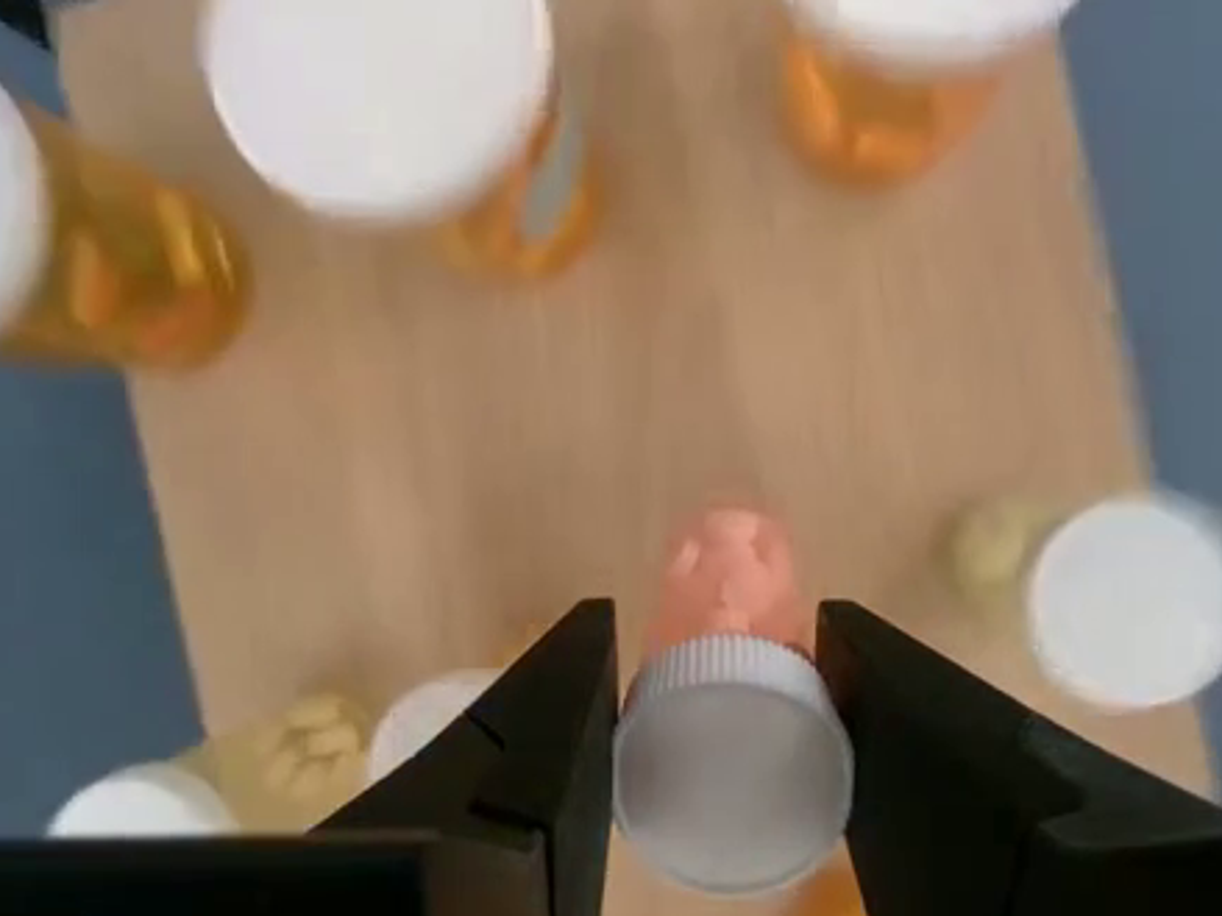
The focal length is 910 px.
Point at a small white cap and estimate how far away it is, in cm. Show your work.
Position in the image: (730, 803)
Endpoints: (733, 636), (733, 895)
Apparent size = 895 - 636 = 259 px
Physical size ~ 2.5 cm
Depth = focal length * physical size / apparent size = 910 * 2.5 / 259 = 8.8 cm
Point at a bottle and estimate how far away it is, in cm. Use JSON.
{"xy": [391, 101], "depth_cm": 11.9}
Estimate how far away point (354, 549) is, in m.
0.190
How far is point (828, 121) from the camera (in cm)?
16.3
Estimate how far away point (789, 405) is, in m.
0.181
